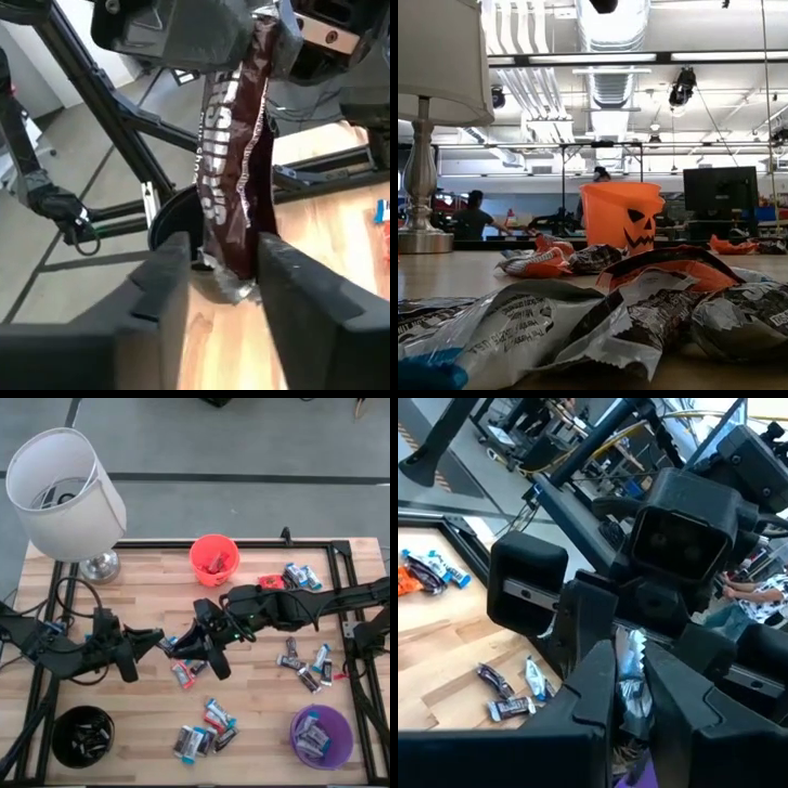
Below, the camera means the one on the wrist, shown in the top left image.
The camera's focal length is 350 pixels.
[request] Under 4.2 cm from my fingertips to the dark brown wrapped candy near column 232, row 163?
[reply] Yep
